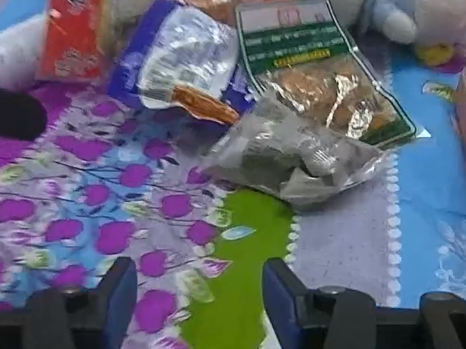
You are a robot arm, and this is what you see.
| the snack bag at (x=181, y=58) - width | 8.8 cm |
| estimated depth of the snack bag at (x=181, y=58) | 35.0 cm |
